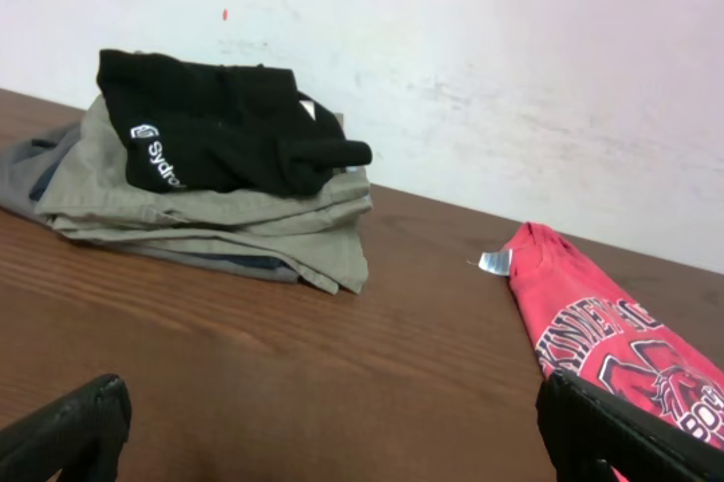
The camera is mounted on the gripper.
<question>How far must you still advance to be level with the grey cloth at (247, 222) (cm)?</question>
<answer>Around 26 centimeters.</answer>
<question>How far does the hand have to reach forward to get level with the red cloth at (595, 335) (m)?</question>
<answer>Around 0.25 meters.</answer>
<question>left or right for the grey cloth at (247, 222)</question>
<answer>Left.</answer>
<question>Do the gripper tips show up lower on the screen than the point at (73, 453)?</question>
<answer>No.</answer>
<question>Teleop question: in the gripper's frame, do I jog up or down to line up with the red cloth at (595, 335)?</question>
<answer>Down.</answer>
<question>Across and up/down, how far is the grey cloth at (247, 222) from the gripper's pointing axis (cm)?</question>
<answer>7 centimeters to the left, 7 centimeters down.</answer>
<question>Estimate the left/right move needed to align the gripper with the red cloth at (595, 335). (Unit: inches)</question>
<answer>10 inches to the right.</answer>
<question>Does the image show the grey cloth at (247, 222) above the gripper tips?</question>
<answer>Yes.</answer>
